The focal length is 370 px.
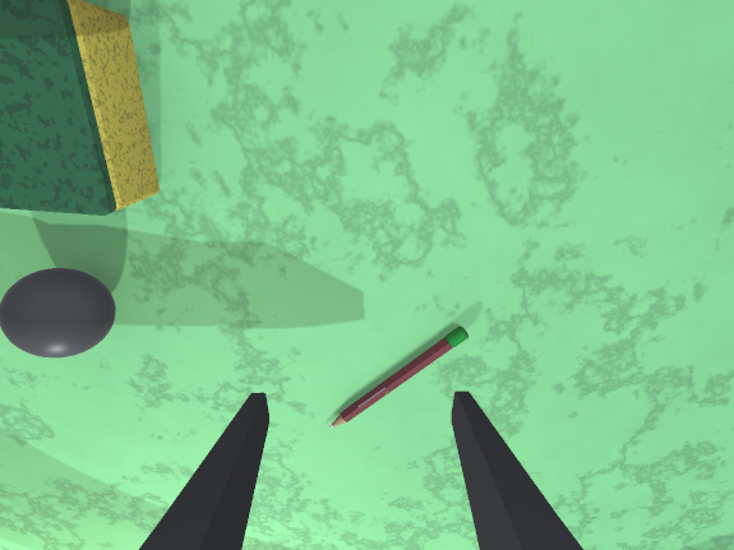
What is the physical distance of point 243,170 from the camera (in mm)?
168

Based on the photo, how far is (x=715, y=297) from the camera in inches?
7.52

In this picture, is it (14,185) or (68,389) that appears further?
(68,389)

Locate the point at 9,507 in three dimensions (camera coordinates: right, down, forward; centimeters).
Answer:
(-27.3, 17.8, 27.5)

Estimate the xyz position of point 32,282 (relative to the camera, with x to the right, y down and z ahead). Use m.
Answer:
(-0.146, 0.004, 0.160)

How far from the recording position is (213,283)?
19.2 centimetres

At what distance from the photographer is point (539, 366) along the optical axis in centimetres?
21.1

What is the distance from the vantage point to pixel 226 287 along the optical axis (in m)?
0.19

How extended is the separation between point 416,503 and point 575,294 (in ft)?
0.62

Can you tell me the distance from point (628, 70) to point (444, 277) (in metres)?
0.11

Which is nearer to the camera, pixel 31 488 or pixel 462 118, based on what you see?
pixel 462 118

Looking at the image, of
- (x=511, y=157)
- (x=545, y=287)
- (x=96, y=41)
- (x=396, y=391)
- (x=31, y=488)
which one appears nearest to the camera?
(x=96, y=41)

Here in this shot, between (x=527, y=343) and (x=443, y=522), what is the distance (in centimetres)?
17.0

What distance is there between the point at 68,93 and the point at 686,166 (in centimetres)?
24.2

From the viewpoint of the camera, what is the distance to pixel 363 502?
0.872 feet

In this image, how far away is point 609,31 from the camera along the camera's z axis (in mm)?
144

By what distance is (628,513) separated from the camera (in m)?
0.27
